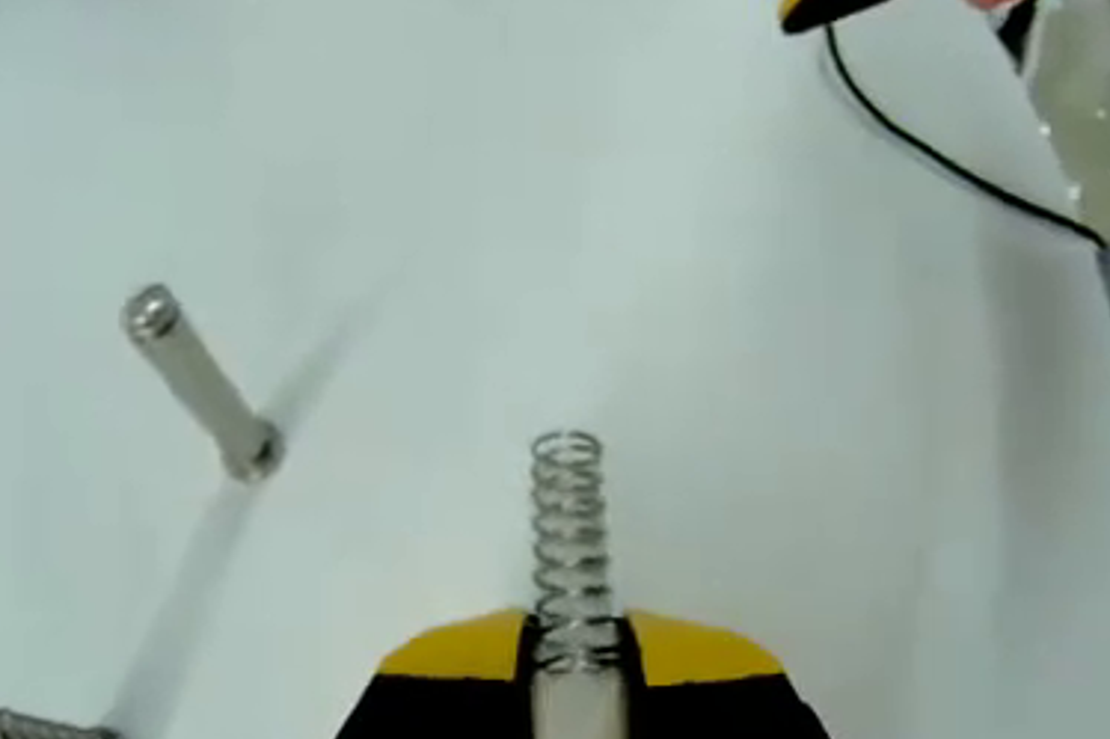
Operator: To tow the spring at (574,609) farther from the metal pin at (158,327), which way should the robot drag it, right or left?
Robot: right
Operator: In image coordinates where x increases rightward, what sign, positive or negative, does the horizontal displacement from the spring to the metal pin have?
Robot: negative
